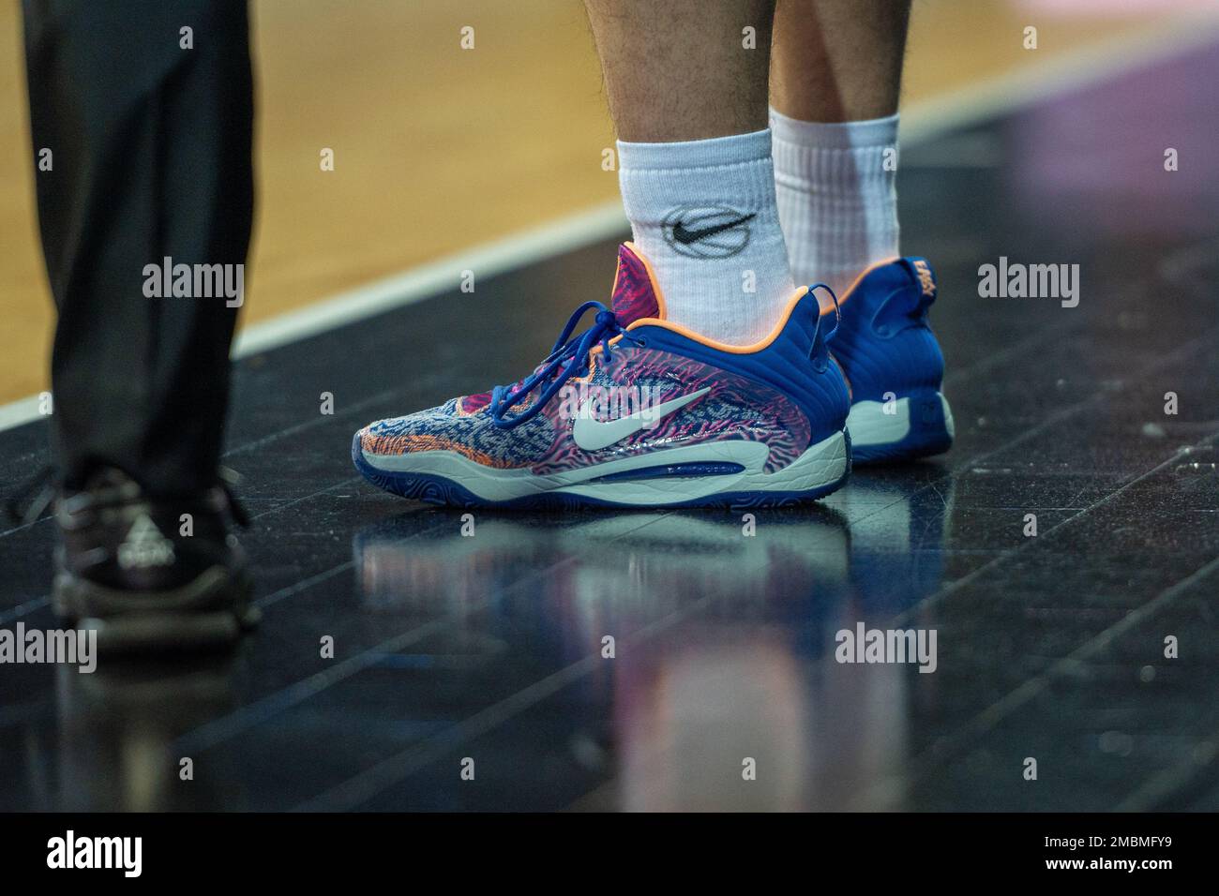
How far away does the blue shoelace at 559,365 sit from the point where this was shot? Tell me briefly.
1.81 meters from the camera.
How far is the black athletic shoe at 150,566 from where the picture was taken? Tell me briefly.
The black athletic shoe at 150,566 sits about 1.52 meters away.
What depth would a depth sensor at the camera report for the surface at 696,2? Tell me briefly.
Close to 1.71 meters.
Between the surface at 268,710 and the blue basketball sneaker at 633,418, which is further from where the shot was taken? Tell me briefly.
The blue basketball sneaker at 633,418 sits farther back.
